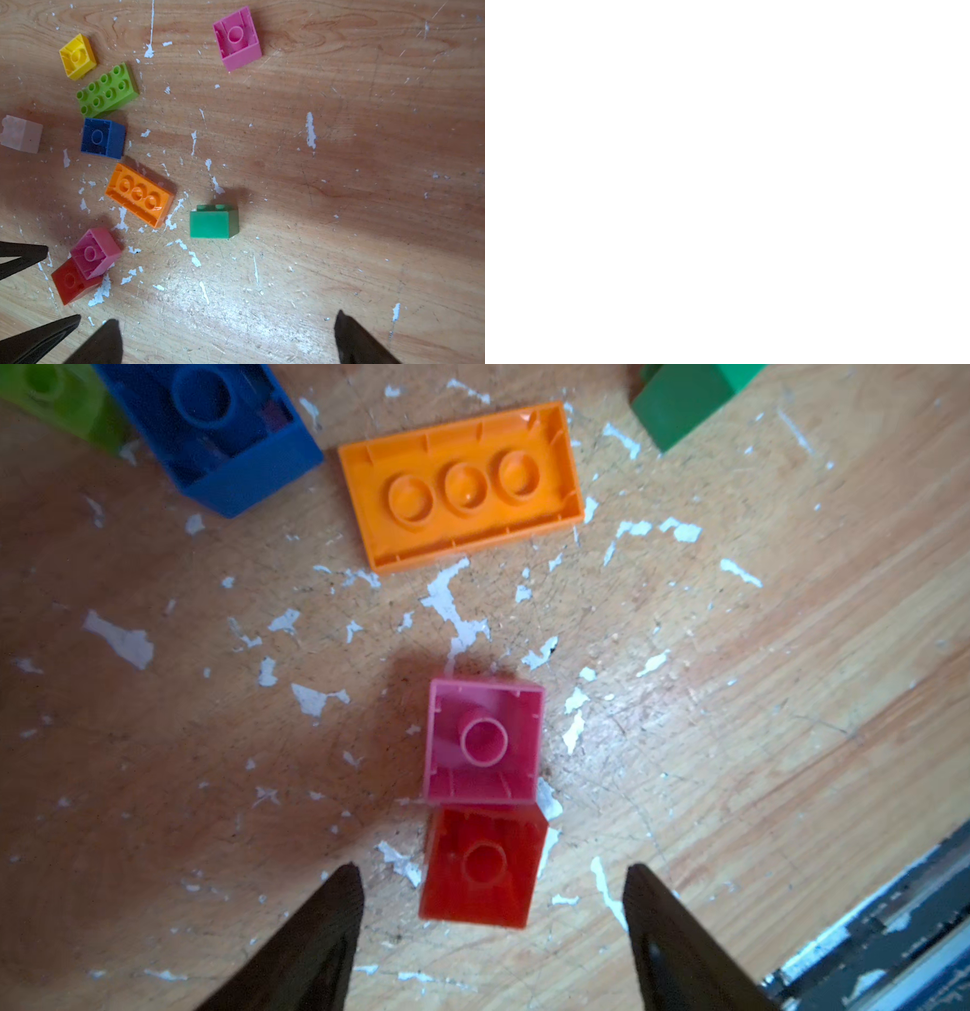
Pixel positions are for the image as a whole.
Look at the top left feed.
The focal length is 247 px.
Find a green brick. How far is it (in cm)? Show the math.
Pixel: (213, 222)
Endpoints: (214, 205), (214, 238)
Apparent size = 238 - 205 = 33 px
Physical size ≈ 2.4 cm
Distance = focal length * physical size / apparent size = 247 * 2.4 / 33 = 18.0 cm
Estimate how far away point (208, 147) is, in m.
0.225
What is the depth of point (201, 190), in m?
0.226
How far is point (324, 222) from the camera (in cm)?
19.5
